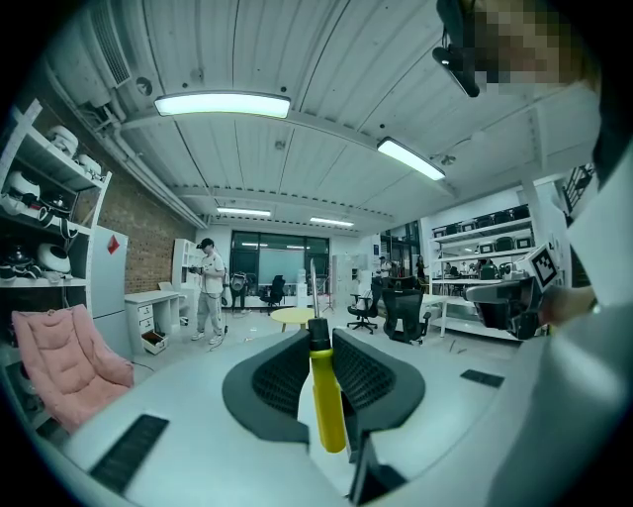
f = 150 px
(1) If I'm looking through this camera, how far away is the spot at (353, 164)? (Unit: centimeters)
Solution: 220.6cm
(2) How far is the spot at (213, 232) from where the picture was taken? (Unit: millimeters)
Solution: 4194mm
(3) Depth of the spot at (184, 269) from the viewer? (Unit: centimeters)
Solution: 309.5cm
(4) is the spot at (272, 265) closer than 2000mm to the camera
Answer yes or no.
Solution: no
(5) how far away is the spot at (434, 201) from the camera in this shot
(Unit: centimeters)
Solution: 301.6cm
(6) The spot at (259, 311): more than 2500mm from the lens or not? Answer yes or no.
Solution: yes
